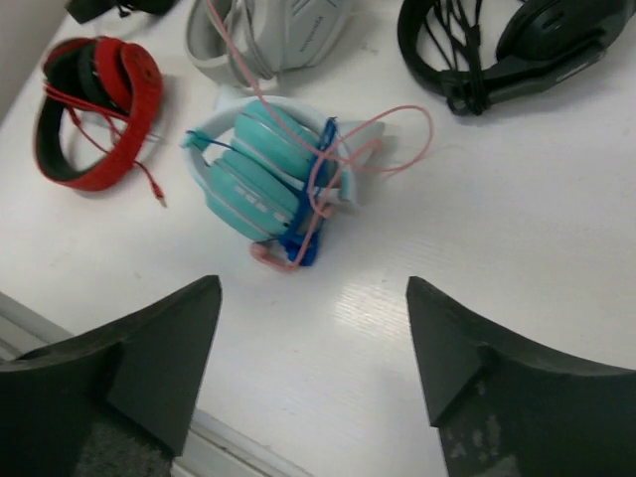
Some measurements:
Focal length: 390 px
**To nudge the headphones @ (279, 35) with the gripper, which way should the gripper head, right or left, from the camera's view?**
Left.

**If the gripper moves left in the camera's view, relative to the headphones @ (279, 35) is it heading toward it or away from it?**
Toward it.

